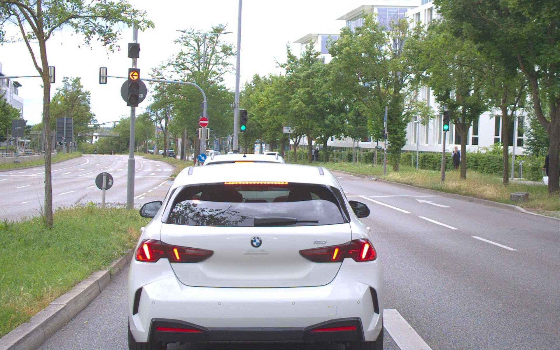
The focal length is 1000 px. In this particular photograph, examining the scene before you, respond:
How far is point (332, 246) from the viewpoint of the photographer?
6.50 m

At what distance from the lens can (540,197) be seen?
1290 inches

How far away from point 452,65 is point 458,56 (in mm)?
1045

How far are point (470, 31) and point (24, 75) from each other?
32395mm

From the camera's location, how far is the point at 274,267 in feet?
21.7

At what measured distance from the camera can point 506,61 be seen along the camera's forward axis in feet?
114

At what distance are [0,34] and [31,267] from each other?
6.37 metres

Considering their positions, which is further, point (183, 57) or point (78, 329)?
point (183, 57)

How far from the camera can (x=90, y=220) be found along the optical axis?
736 inches

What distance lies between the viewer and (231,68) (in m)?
79.2

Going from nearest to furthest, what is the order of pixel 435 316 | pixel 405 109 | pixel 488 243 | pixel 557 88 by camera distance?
pixel 435 316 < pixel 488 243 < pixel 557 88 < pixel 405 109

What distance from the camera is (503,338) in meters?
8.56

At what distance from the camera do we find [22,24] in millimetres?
15987

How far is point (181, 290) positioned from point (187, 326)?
0.24m

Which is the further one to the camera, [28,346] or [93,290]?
[93,290]

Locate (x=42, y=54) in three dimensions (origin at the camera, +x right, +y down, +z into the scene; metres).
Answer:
(-3.69, -1.81, 15.65)

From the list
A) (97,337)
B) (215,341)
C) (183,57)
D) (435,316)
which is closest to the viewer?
(215,341)

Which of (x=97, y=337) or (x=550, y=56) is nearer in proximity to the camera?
(x=97, y=337)

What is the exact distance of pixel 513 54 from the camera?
109 feet

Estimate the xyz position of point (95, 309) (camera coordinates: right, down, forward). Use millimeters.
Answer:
(-1838, 1380, 10047)

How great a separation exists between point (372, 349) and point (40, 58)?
34.3 ft

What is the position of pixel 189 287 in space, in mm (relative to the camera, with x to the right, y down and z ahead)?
(-579, 752, 6544)

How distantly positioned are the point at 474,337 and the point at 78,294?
13.0 ft
